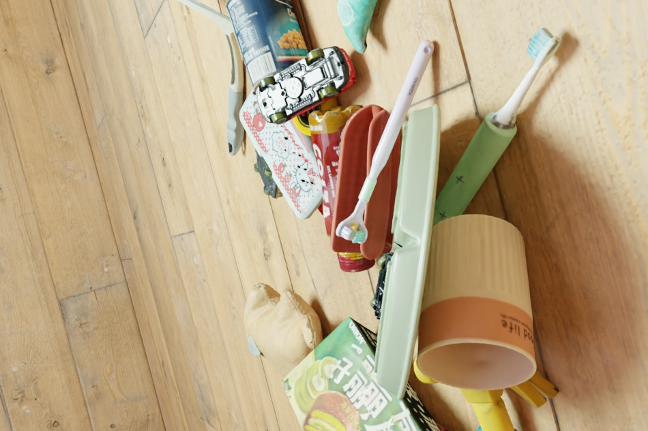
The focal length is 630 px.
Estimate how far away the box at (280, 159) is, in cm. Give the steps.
Opposite edges: (250, 92), (317, 208)
Physical size across the line of sight ≈ 16.4 cm
Size in the image = √((317 - 250)² + (208 - 92)²) = 134 px
Depth = focal length × physical size / size in the image = 630 × 16.4 / 134 = 77.1 cm
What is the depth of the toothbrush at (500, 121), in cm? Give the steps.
Opposite edges: (554, 35), (443, 220)
Physical size across the line of sight ≈ 17.0 cm
Size in the image = √((554 - 443)² + (220 - 35)²) = 216 px
Depth = focal length × physical size / size in the image = 630 × 17.0 / 216 = 49.6 cm
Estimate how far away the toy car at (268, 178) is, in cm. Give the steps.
Opposite edges: (256, 152), (275, 198)
Physical size across the line of sight ≈ 7.0 cm
Size in the image = √((275 - 256)² + (198 - 152)²) = 50 px
Depth = focal length × physical size / size in the image = 630 × 7.0 / 50 = 88.2 cm
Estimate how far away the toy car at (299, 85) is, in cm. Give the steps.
Opposite edges: (259, 109), (350, 59)
Physical size across the line of sight ≈ 11.0 cm
Size in the image = √((350 - 259)² + (109 - 59)²) = 104 px
Depth = focal length × physical size / size in the image = 630 × 11.0 / 104 = 66.6 cm
